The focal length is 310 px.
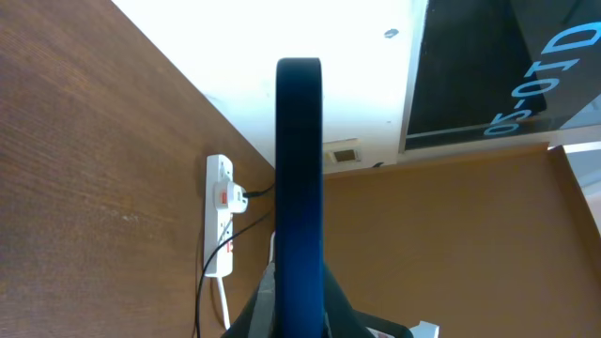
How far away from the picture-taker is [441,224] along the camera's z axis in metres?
0.832

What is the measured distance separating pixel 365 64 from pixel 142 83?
33.8 cm

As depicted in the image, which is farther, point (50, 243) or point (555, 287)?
point (555, 287)

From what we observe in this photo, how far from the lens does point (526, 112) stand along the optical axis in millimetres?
761

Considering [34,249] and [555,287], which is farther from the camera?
[555,287]

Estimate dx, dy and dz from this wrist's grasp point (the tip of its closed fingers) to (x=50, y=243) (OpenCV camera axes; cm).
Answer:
(-21.6, 3.0, 16.7)

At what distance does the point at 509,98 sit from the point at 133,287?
2.673 feet

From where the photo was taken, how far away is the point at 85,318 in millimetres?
284

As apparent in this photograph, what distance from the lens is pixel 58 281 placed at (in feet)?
0.869

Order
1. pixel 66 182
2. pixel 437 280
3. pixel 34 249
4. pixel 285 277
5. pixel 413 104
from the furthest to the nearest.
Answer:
pixel 437 280
pixel 413 104
pixel 66 182
pixel 34 249
pixel 285 277

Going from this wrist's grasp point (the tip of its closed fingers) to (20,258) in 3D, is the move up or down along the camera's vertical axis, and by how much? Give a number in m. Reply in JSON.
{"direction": "down", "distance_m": 0.036}

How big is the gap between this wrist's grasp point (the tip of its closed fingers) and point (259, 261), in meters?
0.653

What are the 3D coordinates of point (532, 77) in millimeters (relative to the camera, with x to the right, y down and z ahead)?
(482, -192, 628)

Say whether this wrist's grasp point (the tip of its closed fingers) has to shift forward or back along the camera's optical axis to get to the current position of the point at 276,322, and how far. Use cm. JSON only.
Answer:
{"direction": "back", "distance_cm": 3.1}

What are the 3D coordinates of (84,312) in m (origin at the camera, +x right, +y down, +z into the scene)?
(-0.203, 0.133, 0.283)

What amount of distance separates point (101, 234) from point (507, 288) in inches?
33.79

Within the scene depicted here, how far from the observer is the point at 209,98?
1.867 feet

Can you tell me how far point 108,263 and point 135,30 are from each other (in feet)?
0.973

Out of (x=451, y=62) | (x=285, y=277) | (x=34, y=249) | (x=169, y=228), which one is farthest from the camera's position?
(x=451, y=62)

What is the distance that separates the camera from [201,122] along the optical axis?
537mm

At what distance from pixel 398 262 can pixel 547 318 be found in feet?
1.128

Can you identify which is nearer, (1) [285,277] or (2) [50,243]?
(1) [285,277]

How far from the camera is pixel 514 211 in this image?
0.794m

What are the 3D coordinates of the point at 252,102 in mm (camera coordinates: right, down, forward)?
(-95, -130, 593)

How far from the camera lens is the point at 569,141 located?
84.6cm

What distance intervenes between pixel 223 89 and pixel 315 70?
51.5cm

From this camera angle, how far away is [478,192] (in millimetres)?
834
